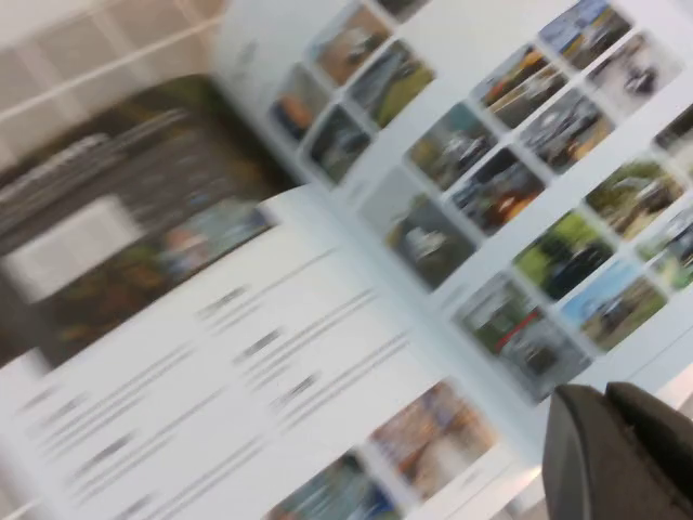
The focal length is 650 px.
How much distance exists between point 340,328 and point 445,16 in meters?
0.167

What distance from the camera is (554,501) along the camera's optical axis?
107mm

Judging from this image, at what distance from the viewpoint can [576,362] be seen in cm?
32.2

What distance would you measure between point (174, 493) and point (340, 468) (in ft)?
0.264

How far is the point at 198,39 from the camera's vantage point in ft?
1.389

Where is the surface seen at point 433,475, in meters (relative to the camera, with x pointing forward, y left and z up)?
(0.325, -0.045, -0.102)

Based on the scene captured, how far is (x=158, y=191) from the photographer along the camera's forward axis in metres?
0.363

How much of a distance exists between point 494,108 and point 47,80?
0.266 metres

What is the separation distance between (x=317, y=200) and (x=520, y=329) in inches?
5.23

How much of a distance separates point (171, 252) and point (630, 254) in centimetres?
23.3

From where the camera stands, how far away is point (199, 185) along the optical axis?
366 millimetres

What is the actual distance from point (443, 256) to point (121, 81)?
0.223 m

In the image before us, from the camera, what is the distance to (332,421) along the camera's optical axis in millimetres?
331

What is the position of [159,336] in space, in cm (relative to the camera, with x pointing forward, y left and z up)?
(33.9, 9.5, -3.5)

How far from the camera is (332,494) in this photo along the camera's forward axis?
0.319 metres

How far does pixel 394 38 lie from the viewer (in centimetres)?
33.3

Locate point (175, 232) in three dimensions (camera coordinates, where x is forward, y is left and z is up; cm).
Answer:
(35.6, 9.1, 1.9)

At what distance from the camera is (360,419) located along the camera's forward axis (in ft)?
1.089
